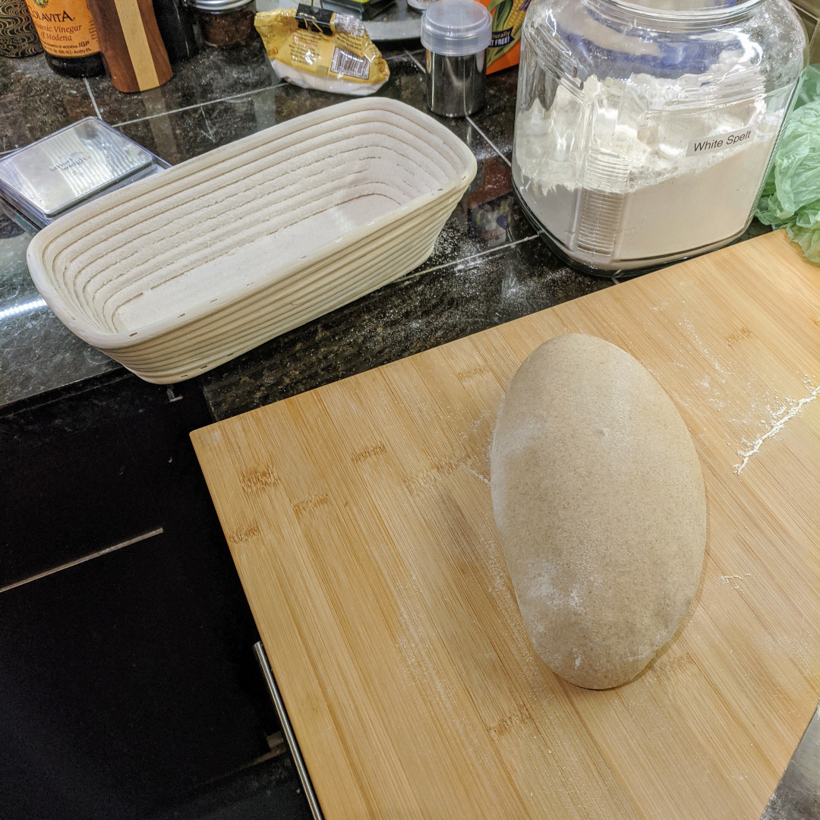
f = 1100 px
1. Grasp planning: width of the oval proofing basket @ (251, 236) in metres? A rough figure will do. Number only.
0.15
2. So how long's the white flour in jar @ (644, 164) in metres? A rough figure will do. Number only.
0.18
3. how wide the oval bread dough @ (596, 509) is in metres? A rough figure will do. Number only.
0.13
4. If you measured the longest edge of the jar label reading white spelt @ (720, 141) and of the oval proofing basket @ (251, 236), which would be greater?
oval proofing basket
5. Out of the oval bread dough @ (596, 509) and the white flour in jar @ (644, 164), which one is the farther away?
white flour in jar
